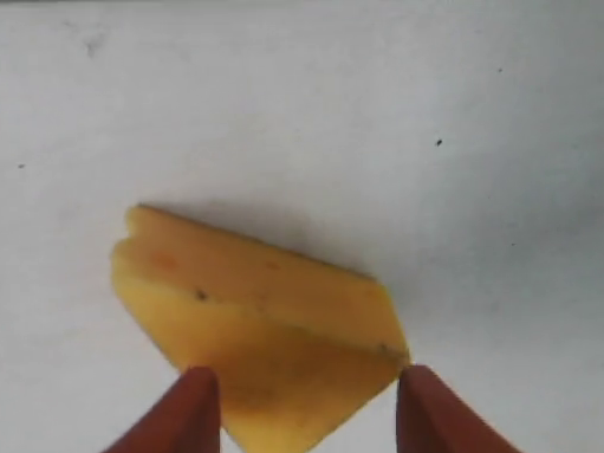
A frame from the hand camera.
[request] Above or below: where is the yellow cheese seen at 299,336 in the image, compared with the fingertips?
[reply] Above.
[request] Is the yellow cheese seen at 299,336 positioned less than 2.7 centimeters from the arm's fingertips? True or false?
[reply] True.
